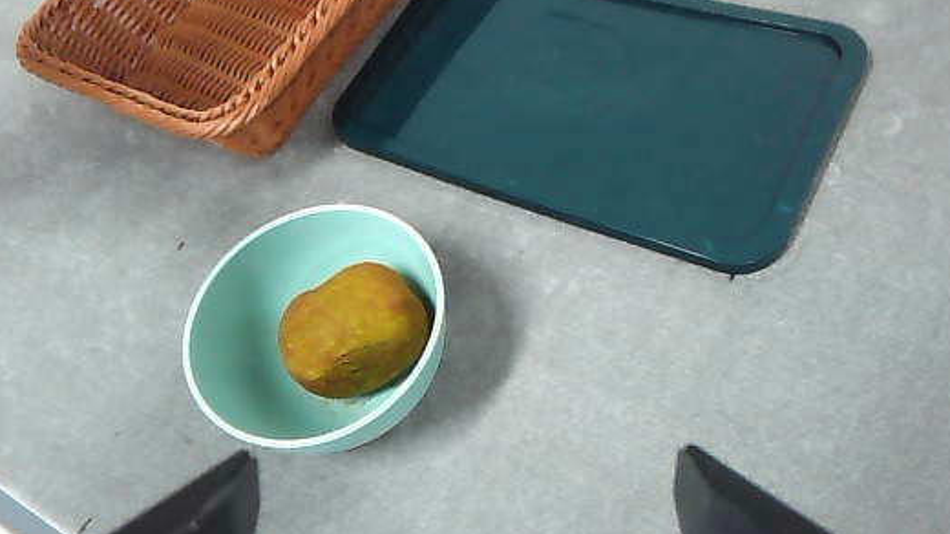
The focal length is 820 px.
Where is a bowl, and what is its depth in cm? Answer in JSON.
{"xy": [218, 372], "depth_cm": 37.5}
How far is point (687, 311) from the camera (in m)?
0.384
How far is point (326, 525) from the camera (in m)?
0.370
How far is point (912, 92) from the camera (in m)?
0.418
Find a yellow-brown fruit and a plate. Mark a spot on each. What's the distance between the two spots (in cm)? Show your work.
Yellow-brown fruit: at (355, 328), depth ≈ 36.5 cm
Plate: at (598, 97), depth ≈ 45.5 cm
Offset in the image plane ≈ 17.2 cm
Depth offset = 45.5 - 36.5 = 9.0 cm
Distance = sqrt(offset in the image plane^2 + depth offset^2) = sqrt(17.2^2 + 9.0^2) = 19.4 cm
